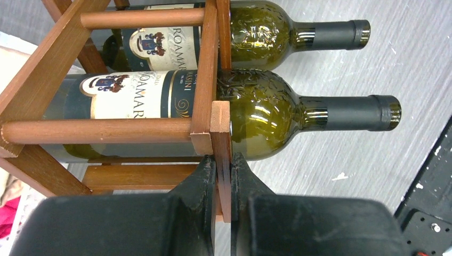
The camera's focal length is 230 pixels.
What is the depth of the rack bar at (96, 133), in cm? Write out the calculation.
Physical size ~ 1.2 cm
Edges: (96, 119), (96, 143)
Apparent size = 143 - 119 = 24 px
Distance = focal length * physical size / apparent size = 230 * 1.2 / 24 = 11.5 cm
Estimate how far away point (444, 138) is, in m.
0.331
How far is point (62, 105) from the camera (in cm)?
16.0
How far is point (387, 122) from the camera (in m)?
0.173
